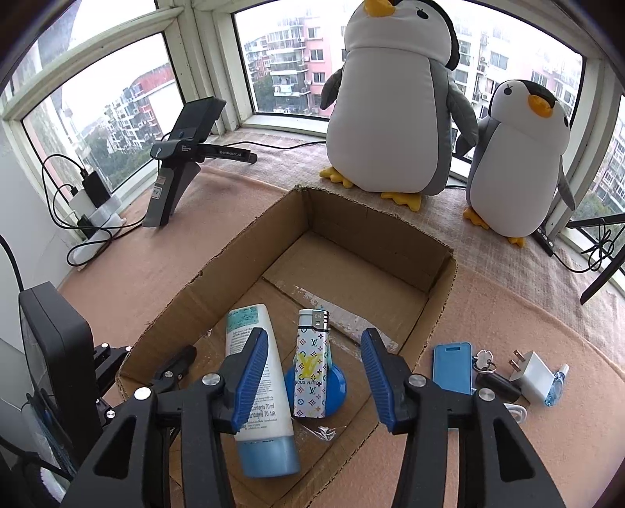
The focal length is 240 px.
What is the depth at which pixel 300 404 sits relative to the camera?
152mm

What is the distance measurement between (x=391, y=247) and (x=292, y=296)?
10.3 cm

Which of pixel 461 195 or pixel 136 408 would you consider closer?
pixel 136 408

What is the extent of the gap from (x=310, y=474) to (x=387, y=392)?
13.0 cm

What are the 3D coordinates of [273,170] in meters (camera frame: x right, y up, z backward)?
(-0.066, 0.164, -0.368)

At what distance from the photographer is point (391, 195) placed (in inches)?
11.75

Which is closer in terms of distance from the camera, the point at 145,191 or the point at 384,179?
the point at 384,179

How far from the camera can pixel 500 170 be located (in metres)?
0.197

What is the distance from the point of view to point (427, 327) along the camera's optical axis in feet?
0.505

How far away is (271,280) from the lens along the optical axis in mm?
238

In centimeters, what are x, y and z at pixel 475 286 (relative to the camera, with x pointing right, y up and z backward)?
(17.5, -1.7, -21.8)

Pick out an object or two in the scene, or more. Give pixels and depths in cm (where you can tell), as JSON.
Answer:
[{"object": "patterned lighter", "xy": [313, 371], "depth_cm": 16.0}, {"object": "tripod leg", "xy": [603, 276]}, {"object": "blue case", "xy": [453, 367], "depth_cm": 16.8}, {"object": "blue cap", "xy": [269, 458], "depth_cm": 12.4}, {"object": "black key fob", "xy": [496, 381], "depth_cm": 14.9}, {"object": "open cardboard box", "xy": [440, 305], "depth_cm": 15.2}]

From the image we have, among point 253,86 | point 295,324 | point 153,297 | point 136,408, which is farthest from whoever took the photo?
point 253,86

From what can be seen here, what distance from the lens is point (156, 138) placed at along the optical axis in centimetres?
41.2

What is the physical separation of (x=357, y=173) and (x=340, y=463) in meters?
0.305

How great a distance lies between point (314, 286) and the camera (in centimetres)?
23.2

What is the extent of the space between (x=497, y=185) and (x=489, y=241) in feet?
0.250

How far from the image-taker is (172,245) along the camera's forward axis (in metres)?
0.294
